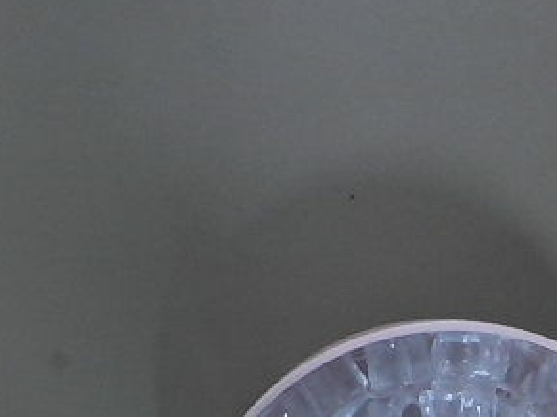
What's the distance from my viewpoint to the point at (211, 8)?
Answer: Depth: 41.2 cm.
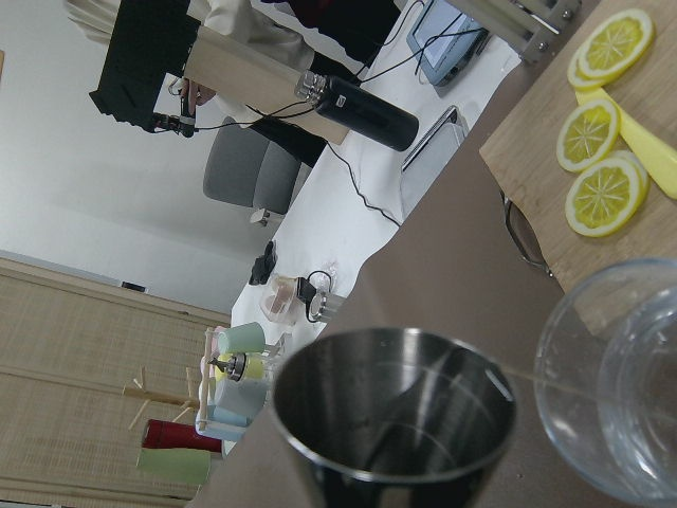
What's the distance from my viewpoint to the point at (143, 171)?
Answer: Depth: 256.6 cm.
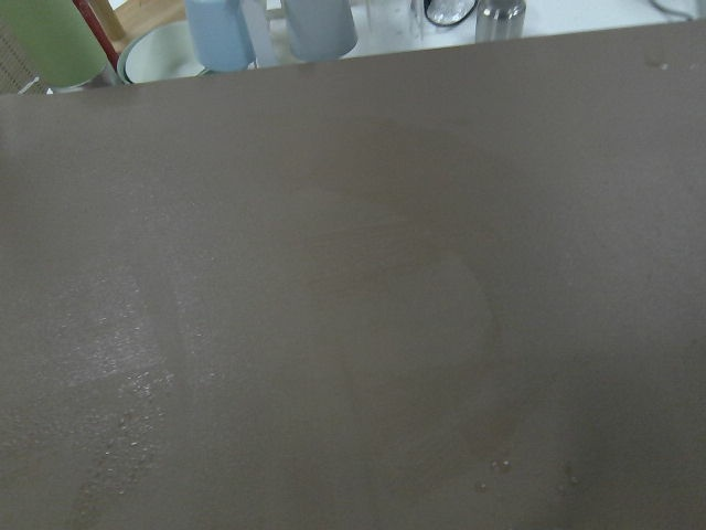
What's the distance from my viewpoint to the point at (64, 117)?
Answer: Depth: 48.7 cm.
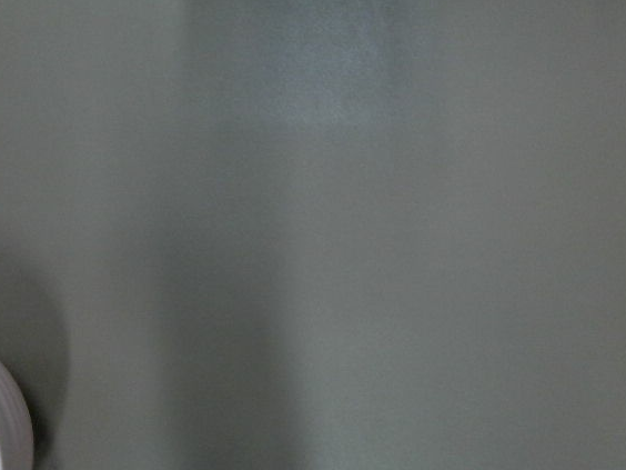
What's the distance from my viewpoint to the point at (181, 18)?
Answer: Depth: 39.3 cm.
